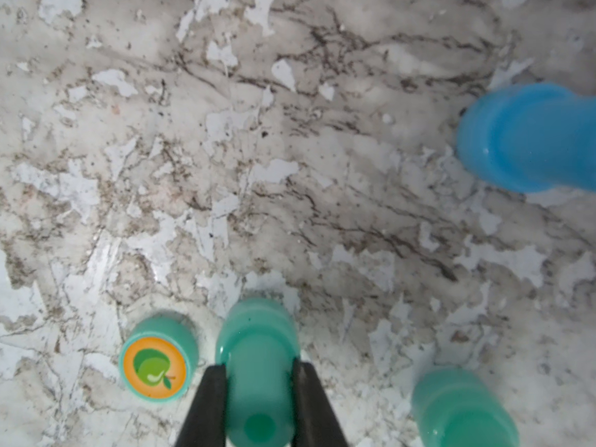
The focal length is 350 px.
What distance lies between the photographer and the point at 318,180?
110 millimetres

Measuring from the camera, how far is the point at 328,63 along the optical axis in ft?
0.332

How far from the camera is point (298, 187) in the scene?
0.110 meters

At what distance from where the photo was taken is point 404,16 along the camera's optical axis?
9.9 cm

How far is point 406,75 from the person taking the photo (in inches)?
4.07

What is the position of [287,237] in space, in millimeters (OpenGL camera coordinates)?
(-4, -4, -114)

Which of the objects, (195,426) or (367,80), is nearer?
(195,426)

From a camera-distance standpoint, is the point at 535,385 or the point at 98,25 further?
the point at 535,385

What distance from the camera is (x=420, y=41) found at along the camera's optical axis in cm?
10.1

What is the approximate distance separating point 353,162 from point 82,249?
95 millimetres

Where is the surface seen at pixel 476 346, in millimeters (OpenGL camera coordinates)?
(57, -36, -126)

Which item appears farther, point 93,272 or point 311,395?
point 93,272

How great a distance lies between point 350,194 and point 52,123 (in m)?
0.099

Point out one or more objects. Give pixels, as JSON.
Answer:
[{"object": "teal stamp tube", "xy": [257, 337]}]

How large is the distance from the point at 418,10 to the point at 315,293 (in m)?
0.085

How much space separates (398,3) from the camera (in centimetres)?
9.8

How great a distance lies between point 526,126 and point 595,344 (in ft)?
0.263

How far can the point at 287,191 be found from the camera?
110 mm
